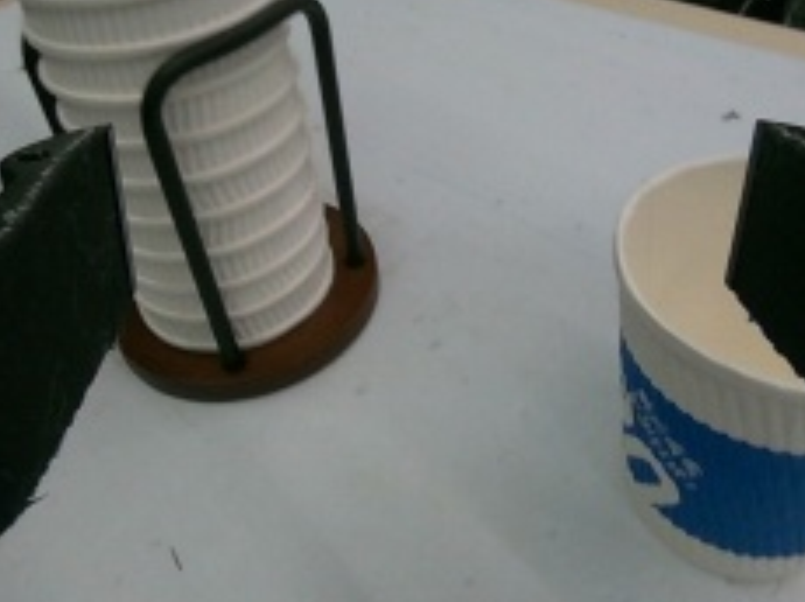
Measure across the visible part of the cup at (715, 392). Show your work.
Real size ~ 10.5 cm
Endpoints: (631, 200), (794, 571)
Size in the image = sqrt((794 - 631)**2 + (571 - 200)**2) = 405 px
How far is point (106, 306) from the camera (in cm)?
9.5
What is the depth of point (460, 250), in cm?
31.8
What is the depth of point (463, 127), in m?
0.395
